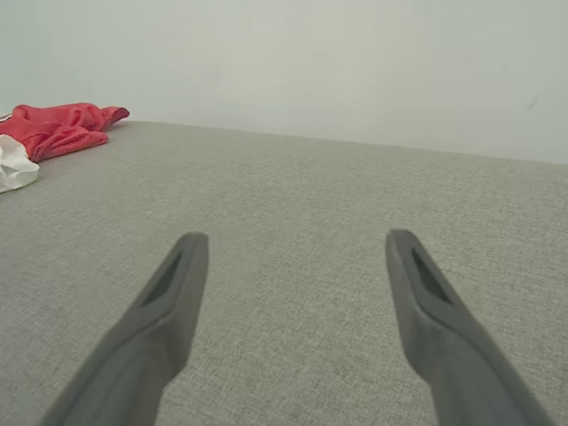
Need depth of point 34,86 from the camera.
94.8 cm
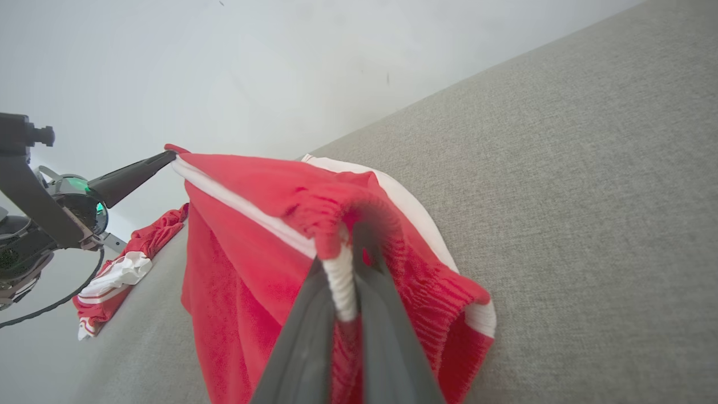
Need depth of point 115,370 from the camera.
29.4 cm
